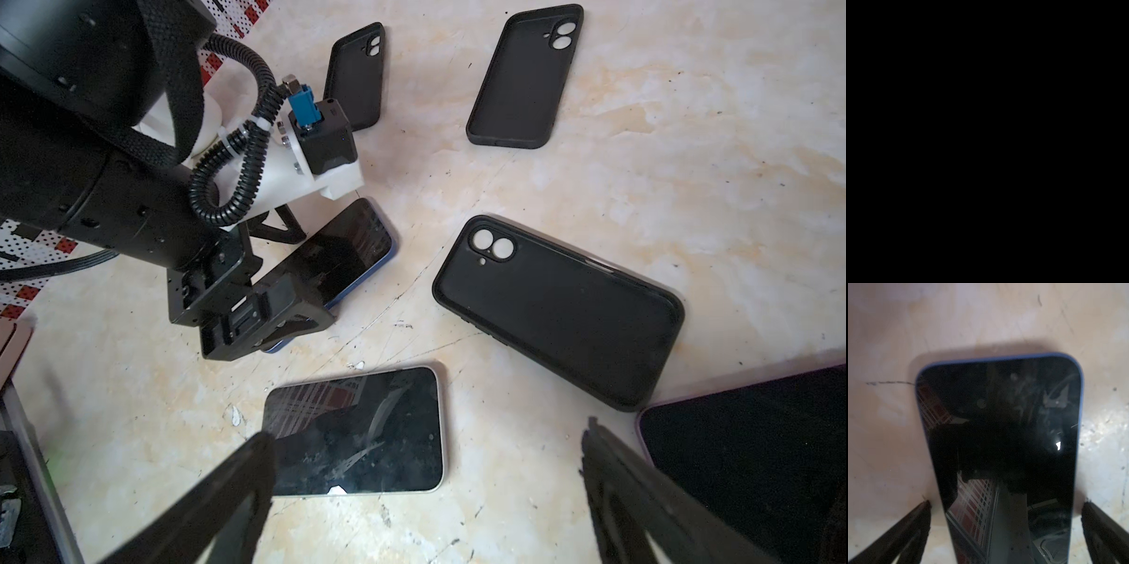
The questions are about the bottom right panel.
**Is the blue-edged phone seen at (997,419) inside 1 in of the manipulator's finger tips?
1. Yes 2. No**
2. No

